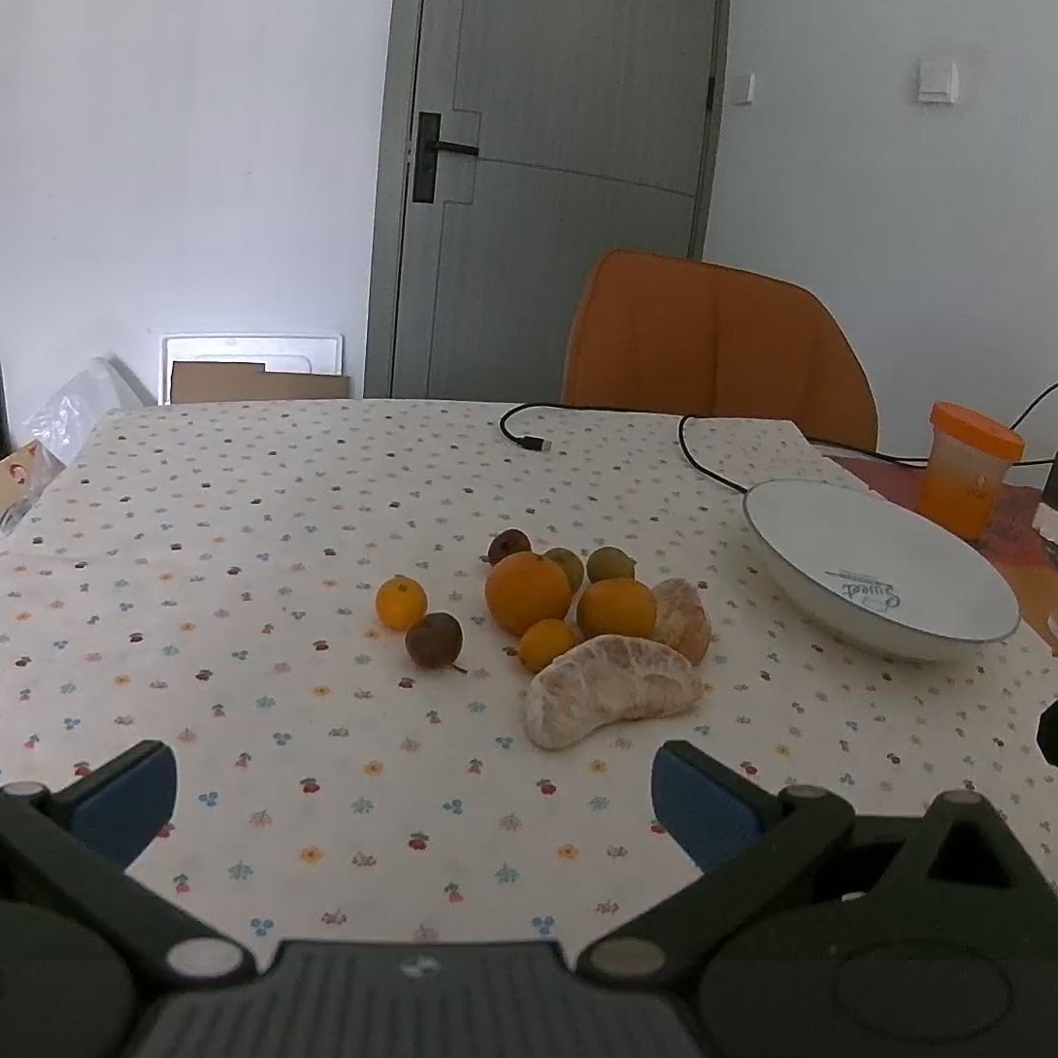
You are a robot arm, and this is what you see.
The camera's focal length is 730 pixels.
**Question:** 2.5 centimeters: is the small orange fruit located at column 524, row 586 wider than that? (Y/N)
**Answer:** Y.

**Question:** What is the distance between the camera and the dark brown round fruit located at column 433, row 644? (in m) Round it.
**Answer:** About 0.32 meters.

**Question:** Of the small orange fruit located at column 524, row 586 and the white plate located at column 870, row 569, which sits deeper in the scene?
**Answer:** The white plate.

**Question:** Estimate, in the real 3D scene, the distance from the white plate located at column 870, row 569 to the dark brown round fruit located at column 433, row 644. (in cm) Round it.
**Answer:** About 33 centimeters.

